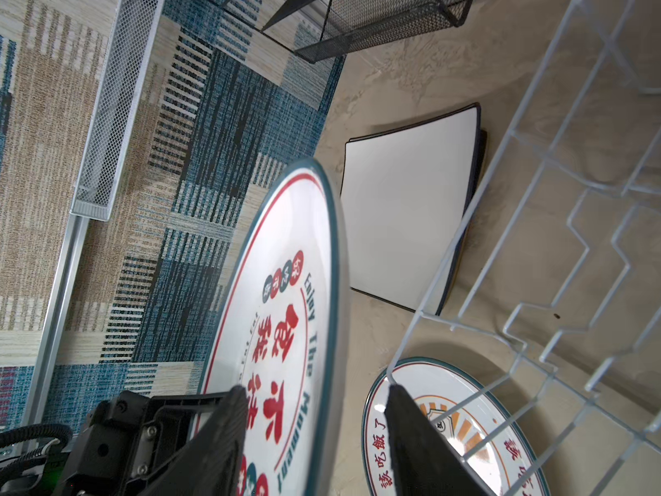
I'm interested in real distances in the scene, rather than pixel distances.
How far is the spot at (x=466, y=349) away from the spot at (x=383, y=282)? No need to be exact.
About 11cm
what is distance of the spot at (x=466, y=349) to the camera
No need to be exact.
About 31cm
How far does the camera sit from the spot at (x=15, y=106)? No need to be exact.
About 41cm
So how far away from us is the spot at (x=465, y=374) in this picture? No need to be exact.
About 28cm
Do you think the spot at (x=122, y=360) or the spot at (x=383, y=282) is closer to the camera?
The spot at (x=383, y=282)
